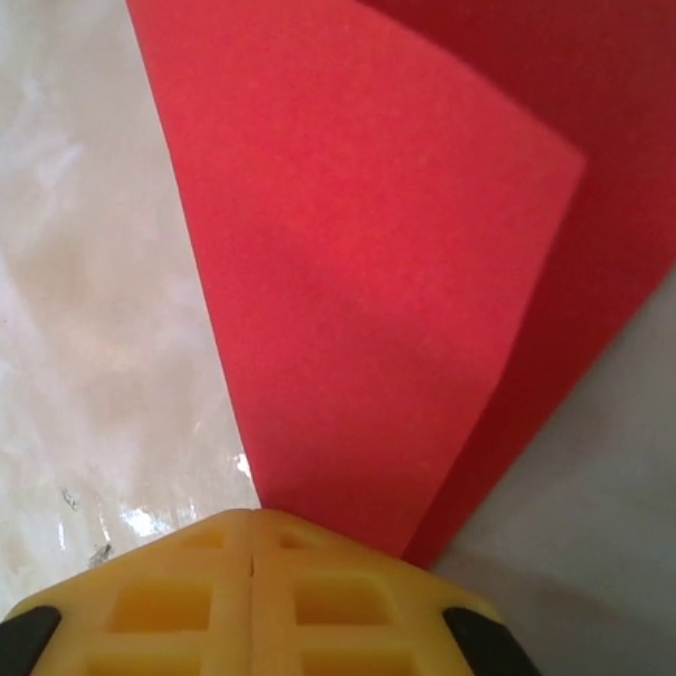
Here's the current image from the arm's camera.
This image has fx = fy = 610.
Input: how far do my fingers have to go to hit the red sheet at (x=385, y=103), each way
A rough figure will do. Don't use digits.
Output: right: two centimetres / up: six centimetres / forward: two centimetres
